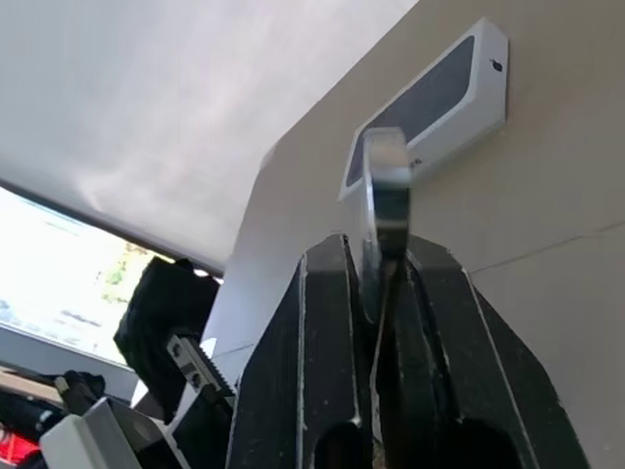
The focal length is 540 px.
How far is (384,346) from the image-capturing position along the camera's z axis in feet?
0.233

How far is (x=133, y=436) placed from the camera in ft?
0.618

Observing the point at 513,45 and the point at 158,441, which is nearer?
the point at 158,441

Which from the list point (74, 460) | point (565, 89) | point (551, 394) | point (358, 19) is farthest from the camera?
point (358, 19)

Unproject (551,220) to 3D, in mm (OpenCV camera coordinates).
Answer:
(133, -8, 298)

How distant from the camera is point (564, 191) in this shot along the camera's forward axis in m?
0.299

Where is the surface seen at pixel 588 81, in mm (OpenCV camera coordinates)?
(165, -92, 317)

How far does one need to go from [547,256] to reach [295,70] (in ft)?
2.754

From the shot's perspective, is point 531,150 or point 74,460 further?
point 531,150

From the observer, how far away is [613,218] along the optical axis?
26.4 cm

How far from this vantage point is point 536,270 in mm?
294

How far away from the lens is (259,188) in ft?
2.971

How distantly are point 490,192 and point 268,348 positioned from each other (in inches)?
12.35

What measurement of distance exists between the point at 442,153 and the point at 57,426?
316 millimetres

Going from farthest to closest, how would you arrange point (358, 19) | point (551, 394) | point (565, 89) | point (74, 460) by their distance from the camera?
point (358, 19)
point (565, 89)
point (74, 460)
point (551, 394)

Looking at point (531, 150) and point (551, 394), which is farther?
point (531, 150)

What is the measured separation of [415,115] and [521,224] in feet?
0.497

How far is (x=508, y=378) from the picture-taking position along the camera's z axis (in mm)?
63

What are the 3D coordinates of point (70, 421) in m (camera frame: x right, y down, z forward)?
(-0.082, 0.064, 0.186)

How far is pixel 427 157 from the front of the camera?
16.40 inches

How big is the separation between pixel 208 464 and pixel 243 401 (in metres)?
0.170

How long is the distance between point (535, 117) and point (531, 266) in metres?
0.108

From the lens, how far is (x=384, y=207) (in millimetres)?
62
